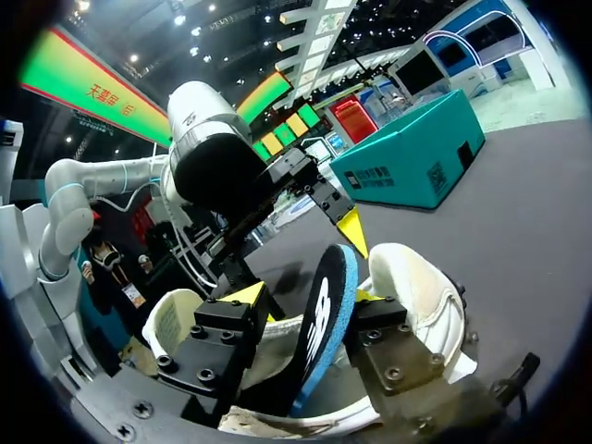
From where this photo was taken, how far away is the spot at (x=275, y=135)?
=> about 7.37 m
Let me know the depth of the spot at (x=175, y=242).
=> about 1.77 m
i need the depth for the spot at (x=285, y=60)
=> about 5.67 m
